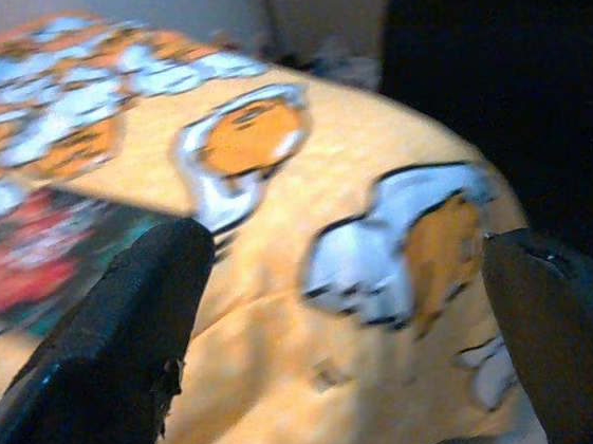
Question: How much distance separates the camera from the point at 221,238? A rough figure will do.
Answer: 37 cm

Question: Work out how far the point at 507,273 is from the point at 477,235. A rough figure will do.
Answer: 38 cm

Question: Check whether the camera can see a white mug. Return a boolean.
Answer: false

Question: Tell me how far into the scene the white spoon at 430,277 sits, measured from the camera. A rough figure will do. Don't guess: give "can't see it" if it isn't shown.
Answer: can't see it

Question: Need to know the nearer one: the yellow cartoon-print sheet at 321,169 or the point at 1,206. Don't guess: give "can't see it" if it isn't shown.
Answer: the yellow cartoon-print sheet at 321,169

